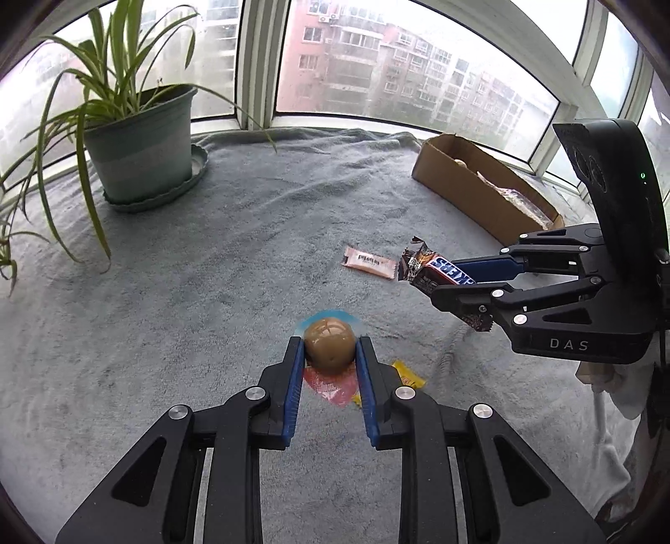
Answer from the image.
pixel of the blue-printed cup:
not in frame
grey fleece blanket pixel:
176,293
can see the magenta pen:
no
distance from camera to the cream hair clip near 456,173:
not in this picture
